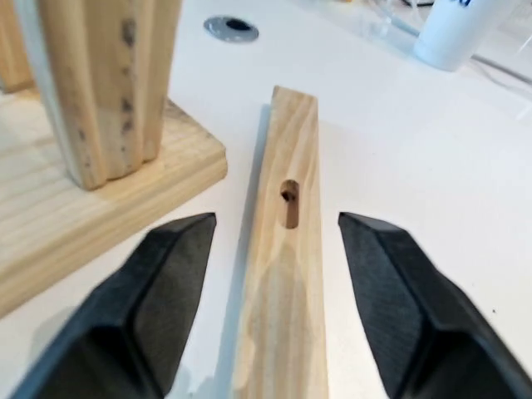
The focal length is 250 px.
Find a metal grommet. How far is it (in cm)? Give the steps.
Location: (229, 29)
Edge pixels: (204, 22), (257, 37)
Size in the image = √((257 − 204)² + (37 − 22)²) = 55 px
Physical size ≈ 5.8 cm
Depth = focal length × physical size ÷ size in the image = 250 × 5.8 ÷ 55 = 26.4 cm
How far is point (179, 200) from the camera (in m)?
0.141
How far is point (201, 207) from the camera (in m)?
0.145
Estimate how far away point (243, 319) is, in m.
0.100
